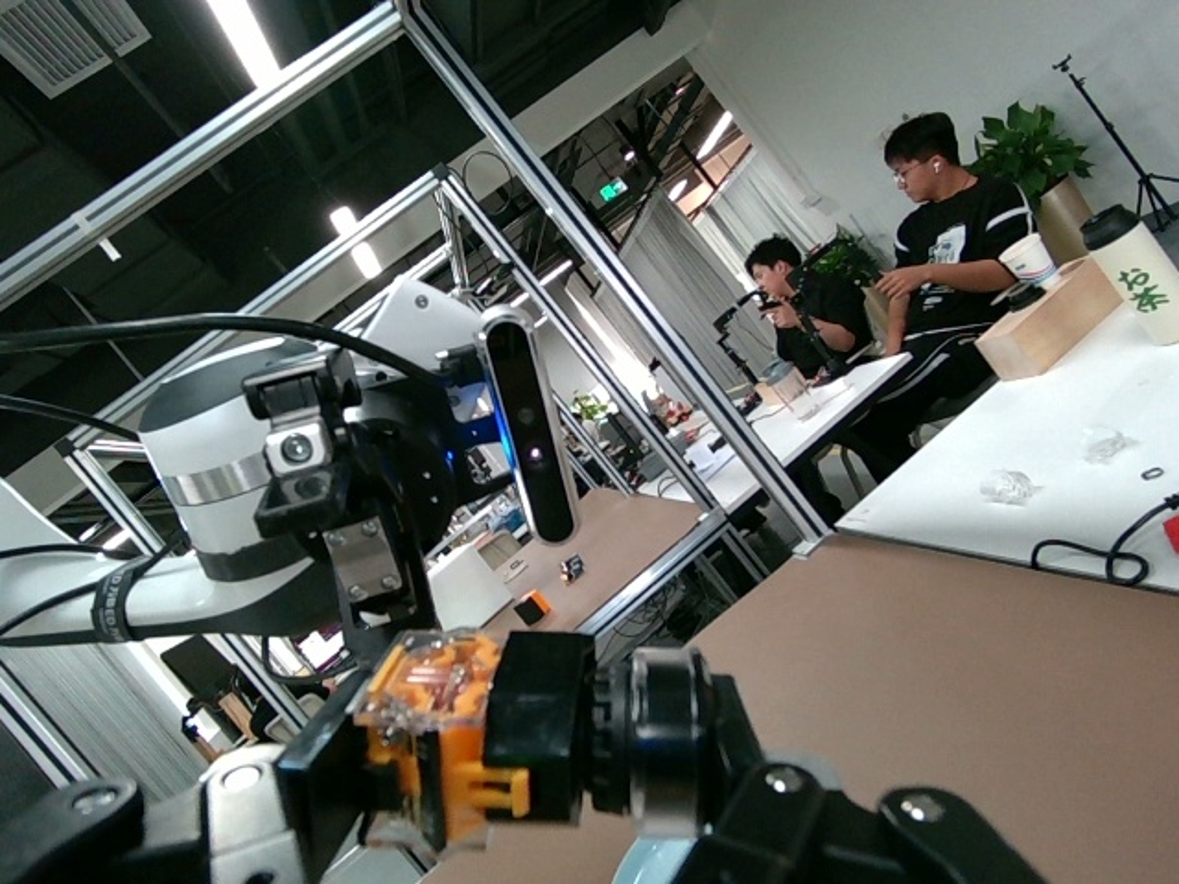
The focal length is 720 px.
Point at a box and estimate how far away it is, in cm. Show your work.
Location: (1034, 336)
Opposite edges: (1034, 304), (1071, 348)
Size in the image = sqrt((1071 - 1034)^2 + (348 - 304)^2) = 57 px
True size: about 9.6 cm
Depth = focal length * true size / size in the image = 720 * 9.6 / 57 = 121.3 cm
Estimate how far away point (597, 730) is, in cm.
13.3
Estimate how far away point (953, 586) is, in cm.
84.4
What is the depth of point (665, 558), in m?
1.867
